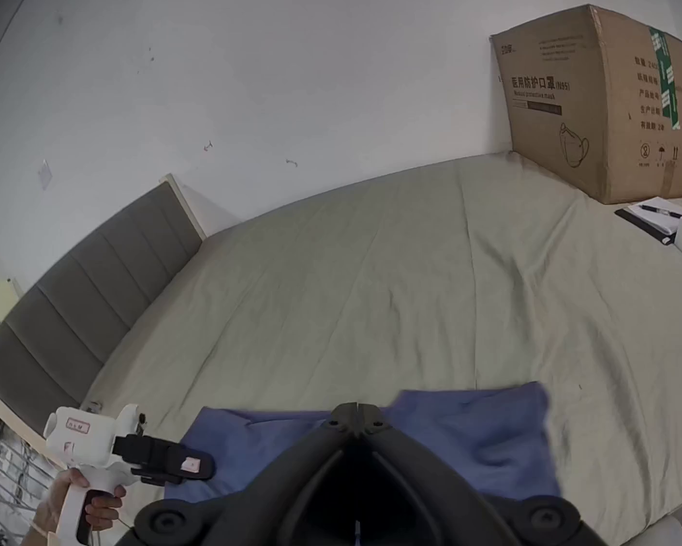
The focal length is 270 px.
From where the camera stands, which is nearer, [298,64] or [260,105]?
[298,64]

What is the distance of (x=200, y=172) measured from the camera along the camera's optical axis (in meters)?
1.15

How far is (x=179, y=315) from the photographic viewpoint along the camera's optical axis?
69.5 centimetres

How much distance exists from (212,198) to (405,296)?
1.14 m

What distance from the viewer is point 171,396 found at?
0.43 metres

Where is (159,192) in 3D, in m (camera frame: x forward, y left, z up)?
(1.060, 0.828, 0.378)

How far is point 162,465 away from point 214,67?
1299mm

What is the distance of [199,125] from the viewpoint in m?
1.02

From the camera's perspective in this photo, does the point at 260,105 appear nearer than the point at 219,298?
No

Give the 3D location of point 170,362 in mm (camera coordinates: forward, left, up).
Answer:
(523, 388, -194)

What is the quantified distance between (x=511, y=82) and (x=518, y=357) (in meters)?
1.03

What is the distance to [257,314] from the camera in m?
0.55

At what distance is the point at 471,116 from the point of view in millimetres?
912

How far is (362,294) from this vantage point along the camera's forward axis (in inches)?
19.18

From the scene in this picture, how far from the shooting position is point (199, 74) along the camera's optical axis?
0.89 metres

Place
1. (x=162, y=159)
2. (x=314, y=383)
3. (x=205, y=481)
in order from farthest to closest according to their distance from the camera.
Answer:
1. (x=162, y=159)
2. (x=314, y=383)
3. (x=205, y=481)

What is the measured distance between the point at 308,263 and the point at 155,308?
620 millimetres

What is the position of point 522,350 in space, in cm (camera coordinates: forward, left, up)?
(28.5, -22.5, -9.3)

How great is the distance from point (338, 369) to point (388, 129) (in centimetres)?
95.8

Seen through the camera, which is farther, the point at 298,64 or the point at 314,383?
the point at 298,64

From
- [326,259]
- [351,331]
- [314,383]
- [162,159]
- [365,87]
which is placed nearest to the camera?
[314,383]

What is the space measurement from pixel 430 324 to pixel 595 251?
1.169 feet

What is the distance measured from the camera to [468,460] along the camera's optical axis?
0.668 ft
